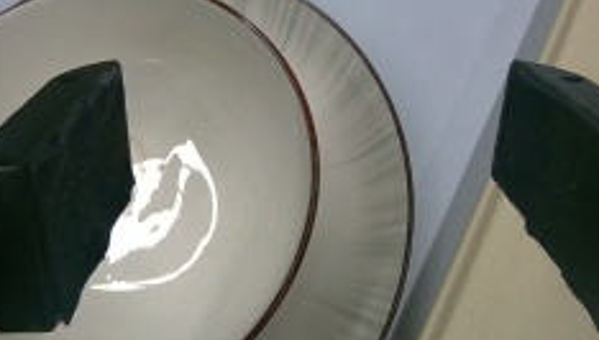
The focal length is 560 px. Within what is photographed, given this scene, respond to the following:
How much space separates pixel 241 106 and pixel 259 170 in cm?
2.7

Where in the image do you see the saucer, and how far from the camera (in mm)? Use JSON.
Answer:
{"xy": [364, 198], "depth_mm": 192}

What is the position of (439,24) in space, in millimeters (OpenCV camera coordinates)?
(58, -61, 230)

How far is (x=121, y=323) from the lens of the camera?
0.199 m

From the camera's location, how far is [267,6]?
208 millimetres

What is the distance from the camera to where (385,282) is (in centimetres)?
17.6

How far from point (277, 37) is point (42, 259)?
0.495 ft

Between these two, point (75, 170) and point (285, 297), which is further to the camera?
point (285, 297)

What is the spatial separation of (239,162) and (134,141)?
44 millimetres

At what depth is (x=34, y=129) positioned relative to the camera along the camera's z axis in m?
0.080

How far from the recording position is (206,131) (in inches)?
8.59

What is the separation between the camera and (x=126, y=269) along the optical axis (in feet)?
0.677

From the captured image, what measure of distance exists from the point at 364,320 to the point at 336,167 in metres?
0.055

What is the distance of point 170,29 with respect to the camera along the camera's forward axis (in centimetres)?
21.8

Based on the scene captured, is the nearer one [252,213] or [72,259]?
[72,259]

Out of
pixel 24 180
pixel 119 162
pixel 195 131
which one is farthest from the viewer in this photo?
pixel 195 131

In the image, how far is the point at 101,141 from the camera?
0.093 metres

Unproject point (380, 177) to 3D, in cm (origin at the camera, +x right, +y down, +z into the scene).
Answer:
(2.7, 0.2, 18.9)
